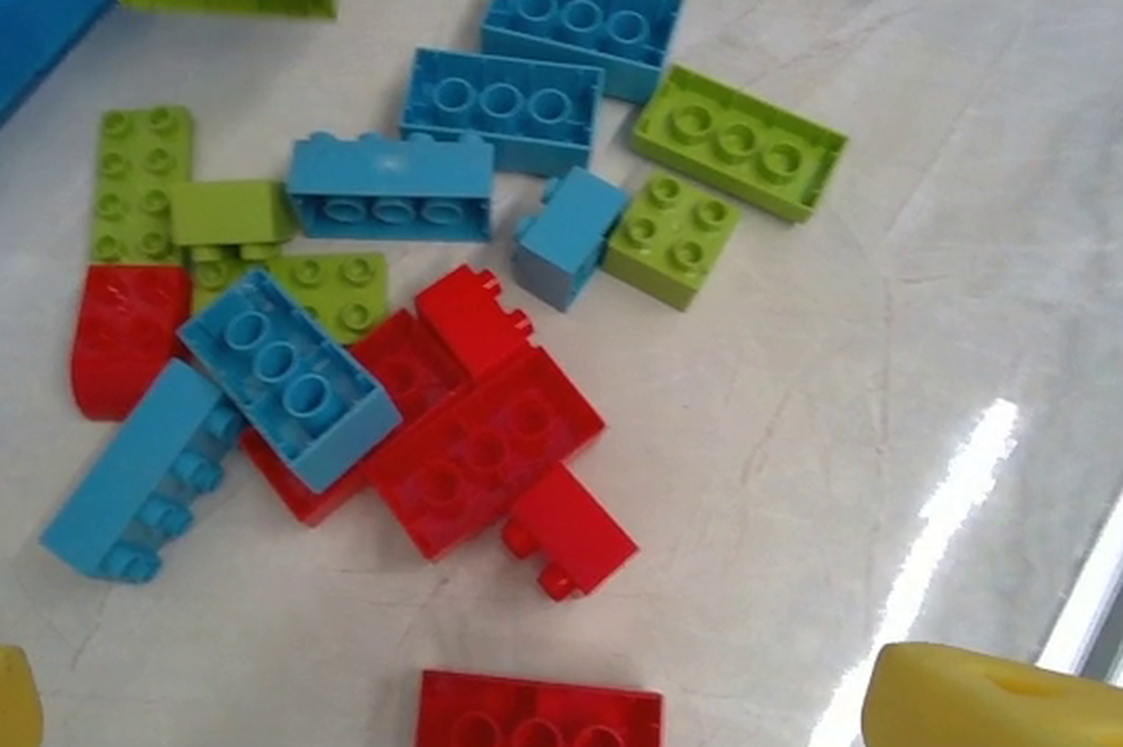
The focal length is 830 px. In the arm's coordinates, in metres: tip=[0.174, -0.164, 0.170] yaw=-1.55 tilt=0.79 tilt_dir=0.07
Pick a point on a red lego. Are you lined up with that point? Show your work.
Red lego: at (505, 743)
Where the gripper would land if lowered vertically: (476, 675)
Offset right in the image: about 0.008 m
Offset up in the image: about -0.017 m
Image right, in the arm's axes = (cos(yaw), sin(yaw)) = (cos(-1.55), sin(-1.55)) = (0.021, -1.000)
Image up, in the arm's axes = (-sin(yaw), cos(yaw)) = (1.000, 0.021)
Move = offset right * image right + offset up * image up = 0.008 * (0.021, -1.000) + (-0.017) * (1.000, 0.021) = (-0.017, -0.008) m
New position = tip + move = (0.174, -0.164) + (-0.017, -0.008) = (0.157, -0.172) m
Distance to move = sqrt((-0.017)^2 + (-0.008)^2) = 0.019 m
Lined up (within 0.02 m)? 0.019 < 0.02, so yes
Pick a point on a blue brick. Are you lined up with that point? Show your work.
Blue brick: at (298, 385)
Where the gripper would land if lowered vertically: (476, 675)
Offset right in the image: about -0.045 m
Offset up in the image: about 0.075 m
Image right, in the arm's axes = (cos(yaw), sin(yaw)) = (cos(-1.55), sin(-1.55)) = (0.021, -1.000)
Image up, in the arm's axes = (-sin(yaw), cos(yaw)) = (1.000, 0.021)
Move = offset right * image right + offset up * image up = -0.045 * (0.021, -1.000) + 0.075 * (1.000, 0.021) = (0.074, 0.047) m
New position = tip + move = (0.174, -0.164) + (0.074, 0.047) = (0.248, -0.117) m
Distance to move = sqrt(0.074^2 + 0.047^2) = 0.088 m
Lined up (within 0.02 m)? 0.088 >= 0.02, so no
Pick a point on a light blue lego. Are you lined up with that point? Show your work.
Light blue lego: at (528, 108)
Where the gripper would land if lowered vertically: (476, 675)
Offset right in the image: about 0.022 m
Offset up in the image: about 0.173 m
Image right, in the arm's axes = (cos(yaw), sin(yaw)) = (cos(-1.55), sin(-1.55)) = (0.021, -1.000)
Image up, in the arm's axes = (-sin(yaw), cos(yaw)) = (1.000, 0.021)
Move = offset right * image right + offset up * image up = 0.022 * (0.021, -1.000) + 0.173 * (1.000, 0.021) = (0.173, -0.018) m
New position = tip + move = (0.174, -0.164) + (0.173, -0.018) = (0.347, -0.182) m
Distance to move = sqrt(0.173^2 + (-0.018)^2) = 0.174 m
Lined up (within 0.02 m)? 0.174 >= 0.02, so no
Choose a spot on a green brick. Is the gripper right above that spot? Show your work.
Green brick: at (701, 129)
Where the gripper would land if lowered vertically: (476, 675)
Offset right in the image: about 0.082 m
Offset up in the image: about 0.173 m
Image right, in the arm's axes = (cos(yaw), sin(yaw)) = (cos(-1.55), sin(-1.55)) = (0.021, -1.000)
Image up, in the arm's axes = (-sin(yaw), cos(yaw)) = (1.000, 0.021)
Move = offset right * image right + offset up * image up = 0.082 * (0.021, -1.000) + 0.173 * (1.000, 0.021) = (0.175, -0.078) m
New position = tip + move = (0.174, -0.164) + (0.175, -0.078) = (0.349, -0.242) m
Distance to move = sqrt(0.175^2 + (-0.078)^2) = 0.192 m
Lined up (within 0.02 m)? 0.192 >= 0.02, so no
